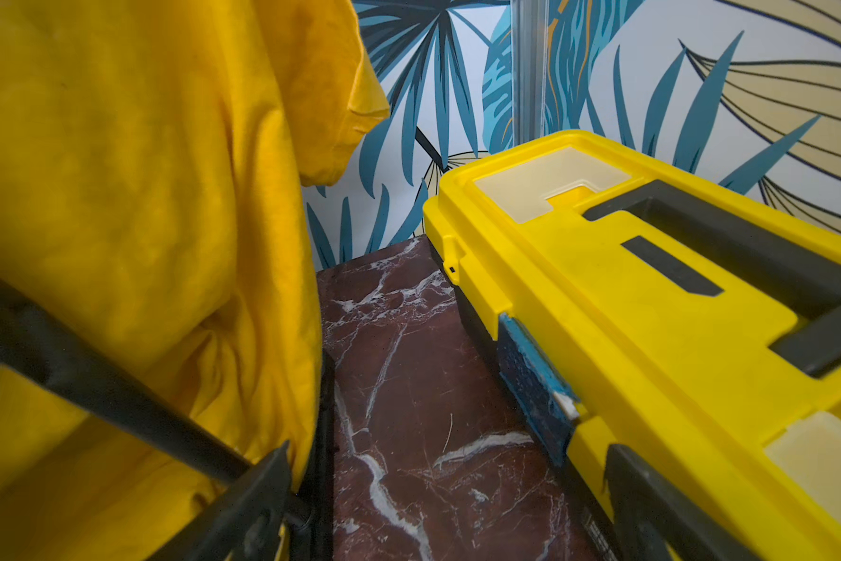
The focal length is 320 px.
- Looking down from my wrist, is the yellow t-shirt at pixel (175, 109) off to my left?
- yes
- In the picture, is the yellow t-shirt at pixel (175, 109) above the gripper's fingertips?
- Yes.
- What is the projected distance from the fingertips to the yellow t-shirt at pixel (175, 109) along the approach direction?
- The yellow t-shirt at pixel (175, 109) is 11.2 cm ahead.
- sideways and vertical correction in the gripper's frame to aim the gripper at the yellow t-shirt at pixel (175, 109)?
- The alignment correction needed for the yellow t-shirt at pixel (175, 109) in the tool frame is 13.5 cm left and 8.8 cm up.
